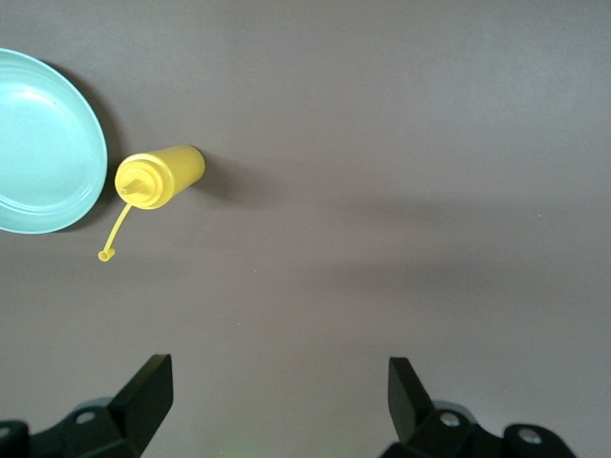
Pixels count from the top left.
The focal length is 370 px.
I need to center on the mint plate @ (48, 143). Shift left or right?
Going by the photo, left.
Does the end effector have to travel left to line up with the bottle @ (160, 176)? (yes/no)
Yes.
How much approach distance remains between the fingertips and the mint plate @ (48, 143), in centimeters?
The mint plate @ (48, 143) is 27.7 centimeters ahead.
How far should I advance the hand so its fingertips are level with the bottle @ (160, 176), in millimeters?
154 millimeters along the approach axis.
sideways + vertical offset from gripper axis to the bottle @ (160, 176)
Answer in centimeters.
Shift 11.0 centimeters to the left and 8.8 centimeters up.
